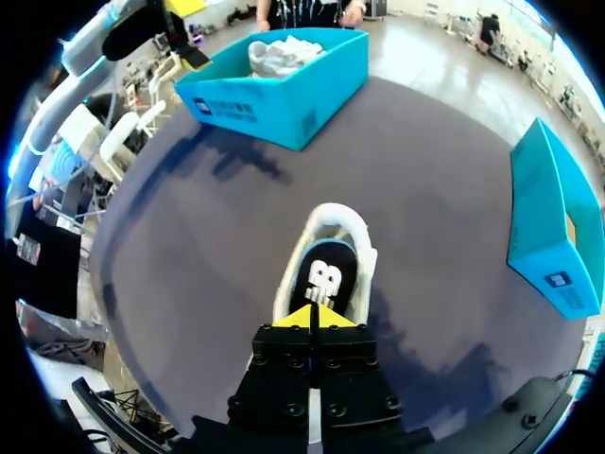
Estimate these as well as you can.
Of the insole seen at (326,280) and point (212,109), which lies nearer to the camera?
insole seen at (326,280)
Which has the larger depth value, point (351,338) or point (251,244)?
point (251,244)
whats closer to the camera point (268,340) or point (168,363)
point (268,340)
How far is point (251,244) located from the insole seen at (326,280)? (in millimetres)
155
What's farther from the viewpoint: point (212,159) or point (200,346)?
point (212,159)
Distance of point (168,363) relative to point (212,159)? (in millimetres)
414
